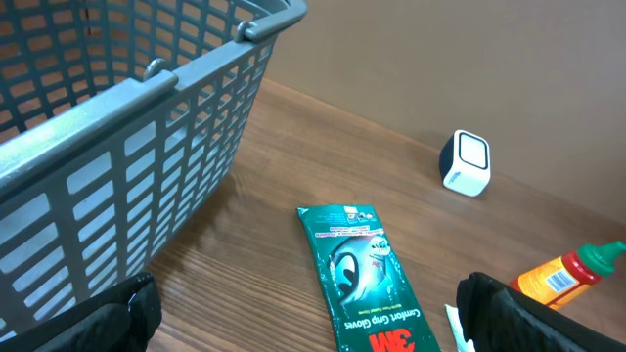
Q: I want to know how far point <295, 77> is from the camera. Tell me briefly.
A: 75.5 cm from the camera.
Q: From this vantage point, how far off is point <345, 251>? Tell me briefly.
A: The depth is 44.9 cm.
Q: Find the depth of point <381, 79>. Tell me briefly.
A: Its depth is about 72.1 cm.
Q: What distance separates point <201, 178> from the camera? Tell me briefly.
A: 34.6 cm or so.
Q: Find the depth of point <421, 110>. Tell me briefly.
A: I'd say 74.8 cm.
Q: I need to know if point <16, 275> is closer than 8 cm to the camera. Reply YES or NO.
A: NO
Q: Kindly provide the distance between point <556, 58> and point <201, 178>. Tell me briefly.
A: That's roughly 71.0 cm.
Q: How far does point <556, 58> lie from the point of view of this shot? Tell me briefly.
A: Roughly 62.8 cm.
